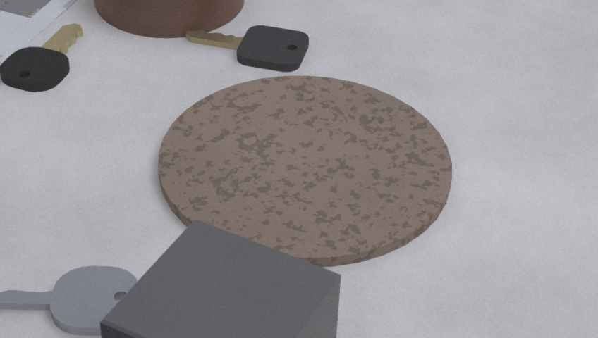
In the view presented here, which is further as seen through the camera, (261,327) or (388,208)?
(388,208)

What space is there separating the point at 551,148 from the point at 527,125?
1.4 centimetres

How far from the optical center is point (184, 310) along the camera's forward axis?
26.8cm

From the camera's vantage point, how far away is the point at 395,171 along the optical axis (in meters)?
0.373

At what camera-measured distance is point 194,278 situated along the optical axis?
10.87 inches

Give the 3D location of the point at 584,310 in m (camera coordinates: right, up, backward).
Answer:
(0.083, -0.042, -0.331)

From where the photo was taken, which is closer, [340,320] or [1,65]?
[340,320]

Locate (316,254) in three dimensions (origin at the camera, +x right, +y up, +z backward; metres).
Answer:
(0.005, -0.026, -0.340)

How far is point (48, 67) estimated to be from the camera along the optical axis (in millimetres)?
415

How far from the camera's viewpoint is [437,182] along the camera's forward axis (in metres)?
0.369

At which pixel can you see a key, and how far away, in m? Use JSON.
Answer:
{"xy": [260, 46], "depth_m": 0.431}

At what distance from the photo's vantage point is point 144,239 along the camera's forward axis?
349mm

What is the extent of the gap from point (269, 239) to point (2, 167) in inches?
3.80

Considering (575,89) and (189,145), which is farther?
(575,89)

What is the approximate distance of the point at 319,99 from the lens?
0.404 metres

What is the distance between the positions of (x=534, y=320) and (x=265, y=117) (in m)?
0.121

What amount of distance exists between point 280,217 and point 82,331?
0.072 m

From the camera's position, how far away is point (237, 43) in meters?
0.433
